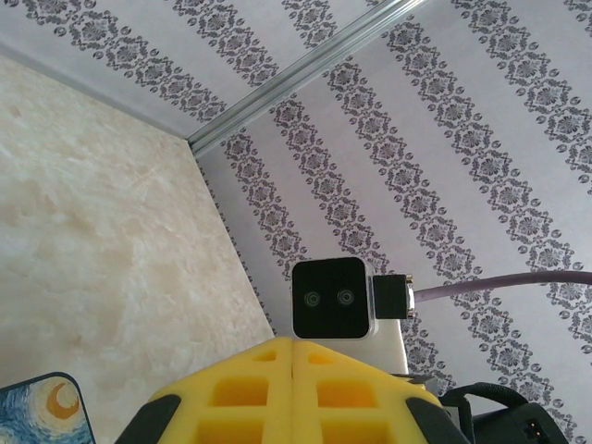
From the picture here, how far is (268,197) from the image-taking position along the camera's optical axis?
0.772 meters

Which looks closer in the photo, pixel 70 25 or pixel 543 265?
pixel 70 25

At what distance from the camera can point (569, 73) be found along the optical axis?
602mm

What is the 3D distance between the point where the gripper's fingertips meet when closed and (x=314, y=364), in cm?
1.9

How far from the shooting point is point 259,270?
760 mm

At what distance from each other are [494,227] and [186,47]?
598mm

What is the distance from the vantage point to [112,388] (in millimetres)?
327

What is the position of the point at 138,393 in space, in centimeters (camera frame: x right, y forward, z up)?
(-14.6, 34.8, -16.3)

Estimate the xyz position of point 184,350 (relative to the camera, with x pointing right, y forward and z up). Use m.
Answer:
(-0.126, 0.434, -0.150)

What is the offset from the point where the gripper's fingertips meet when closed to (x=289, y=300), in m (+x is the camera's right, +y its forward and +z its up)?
(-0.001, 0.643, -0.117)

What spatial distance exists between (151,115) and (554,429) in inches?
27.99

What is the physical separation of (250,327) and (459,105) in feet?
1.772

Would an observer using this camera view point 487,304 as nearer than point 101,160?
No

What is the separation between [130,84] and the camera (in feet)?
1.962

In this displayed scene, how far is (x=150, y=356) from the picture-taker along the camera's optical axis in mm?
385

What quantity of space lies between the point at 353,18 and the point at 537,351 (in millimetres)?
678

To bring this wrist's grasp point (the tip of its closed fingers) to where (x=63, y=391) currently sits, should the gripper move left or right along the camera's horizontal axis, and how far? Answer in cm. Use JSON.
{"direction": "left", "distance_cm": 13.5}

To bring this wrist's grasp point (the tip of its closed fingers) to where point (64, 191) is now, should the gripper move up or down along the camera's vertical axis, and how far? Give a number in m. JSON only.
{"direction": "up", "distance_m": 0.070}

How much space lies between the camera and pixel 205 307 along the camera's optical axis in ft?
1.699

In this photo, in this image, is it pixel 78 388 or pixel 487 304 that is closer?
pixel 78 388

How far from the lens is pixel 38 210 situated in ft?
1.154

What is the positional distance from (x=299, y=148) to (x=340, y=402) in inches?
28.05

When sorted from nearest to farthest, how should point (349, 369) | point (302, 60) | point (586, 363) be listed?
point (349, 369) < point (586, 363) < point (302, 60)

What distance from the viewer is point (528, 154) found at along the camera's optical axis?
61.5 centimetres

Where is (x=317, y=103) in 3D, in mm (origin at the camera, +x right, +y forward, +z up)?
(57, 750, 251)

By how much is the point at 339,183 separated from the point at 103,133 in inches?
16.64

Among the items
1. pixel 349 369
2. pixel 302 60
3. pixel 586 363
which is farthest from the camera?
pixel 302 60
